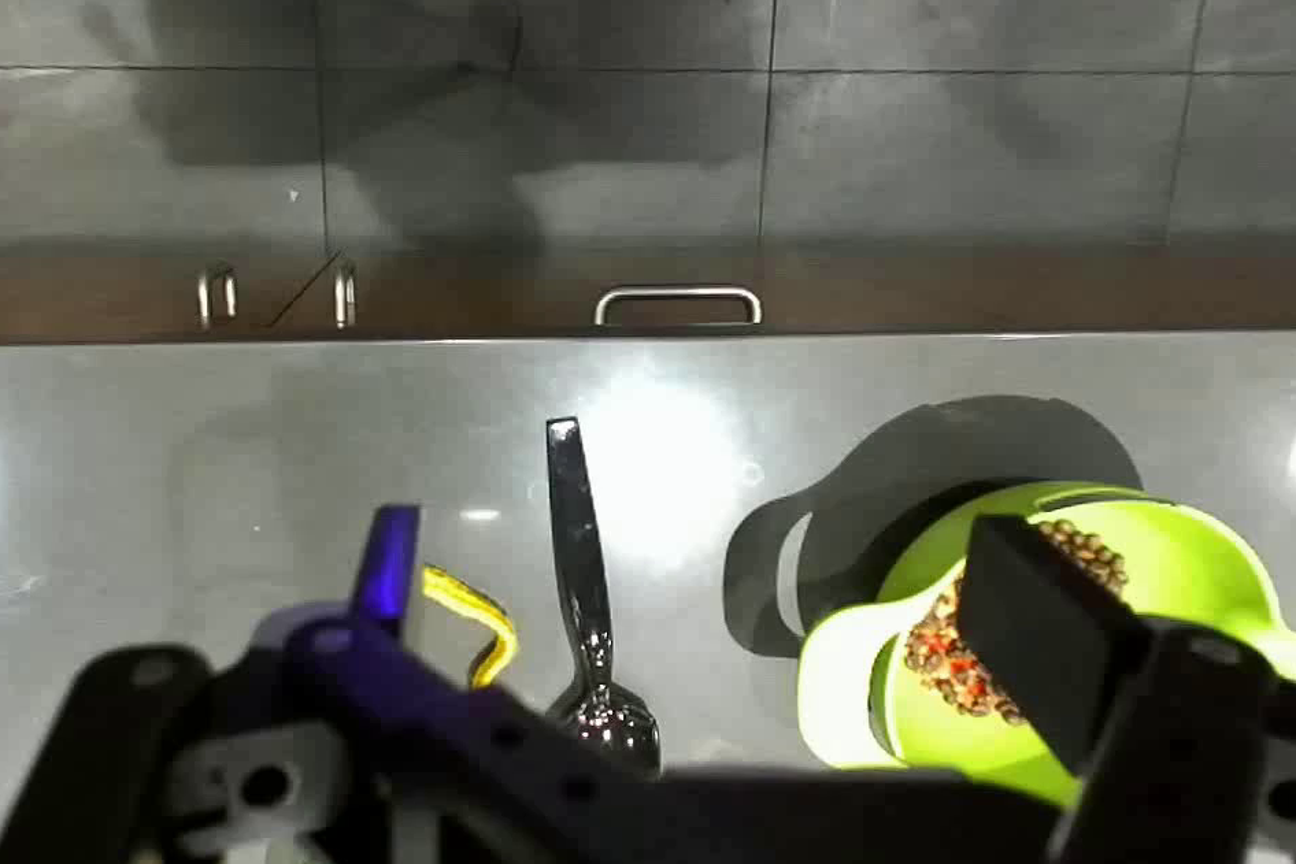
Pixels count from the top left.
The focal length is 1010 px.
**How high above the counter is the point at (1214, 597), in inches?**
1.5 inches.

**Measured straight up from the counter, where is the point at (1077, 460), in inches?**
0.0 inches.

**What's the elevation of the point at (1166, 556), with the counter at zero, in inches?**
1.2 inches.

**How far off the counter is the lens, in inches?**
19.1 inches.

